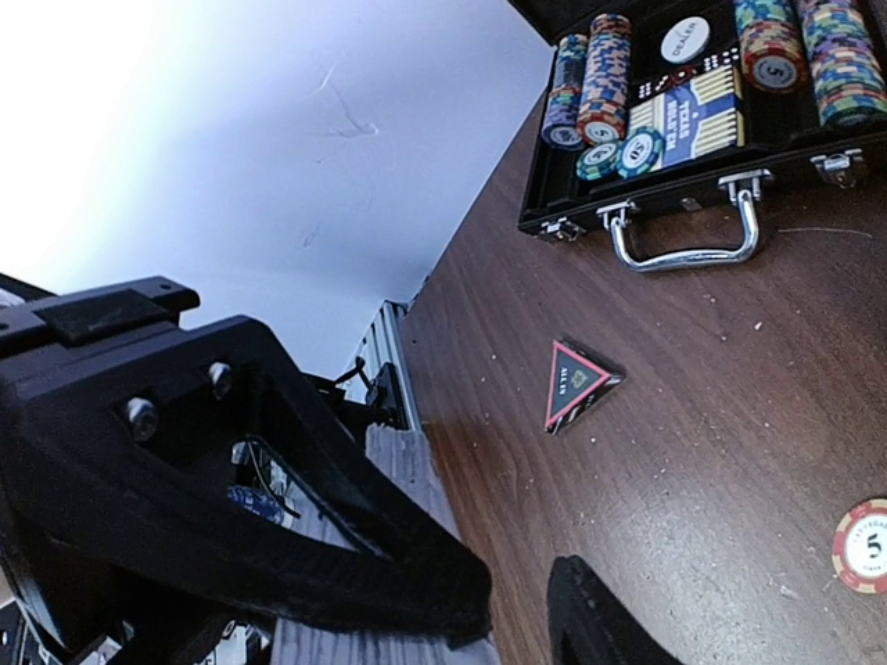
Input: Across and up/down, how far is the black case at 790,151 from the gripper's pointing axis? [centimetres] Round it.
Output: 16 cm right; 10 cm up.
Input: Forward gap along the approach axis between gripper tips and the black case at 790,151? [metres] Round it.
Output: 0.13 m.
